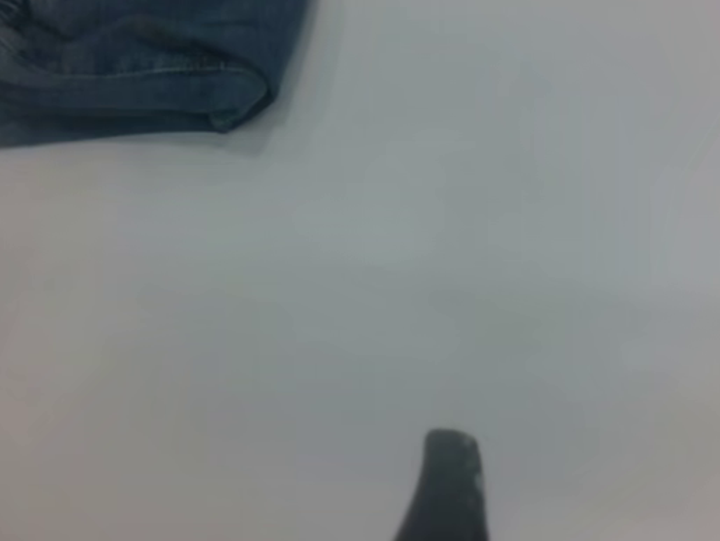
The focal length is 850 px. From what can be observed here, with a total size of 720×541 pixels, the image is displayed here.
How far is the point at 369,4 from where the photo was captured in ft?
2.00

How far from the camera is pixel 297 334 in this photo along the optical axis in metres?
0.47

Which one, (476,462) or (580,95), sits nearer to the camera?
(476,462)

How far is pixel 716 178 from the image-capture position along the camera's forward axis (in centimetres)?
51.1

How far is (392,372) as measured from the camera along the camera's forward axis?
0.45 meters

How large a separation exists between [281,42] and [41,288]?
208 millimetres

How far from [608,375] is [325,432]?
0.495 feet

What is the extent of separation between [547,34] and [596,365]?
254 mm

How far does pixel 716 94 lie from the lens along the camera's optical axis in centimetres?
54.9

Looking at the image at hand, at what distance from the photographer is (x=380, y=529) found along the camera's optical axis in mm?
411

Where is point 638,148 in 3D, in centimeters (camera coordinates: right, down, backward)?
(17.2, -7.6, -52.5)

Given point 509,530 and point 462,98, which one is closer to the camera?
point 509,530

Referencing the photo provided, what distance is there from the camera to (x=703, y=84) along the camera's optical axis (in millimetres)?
554

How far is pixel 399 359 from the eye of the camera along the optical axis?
0.46 m

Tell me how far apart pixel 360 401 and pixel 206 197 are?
16.5 cm

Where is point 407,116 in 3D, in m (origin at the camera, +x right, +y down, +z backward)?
(0.031, -0.100, -0.549)
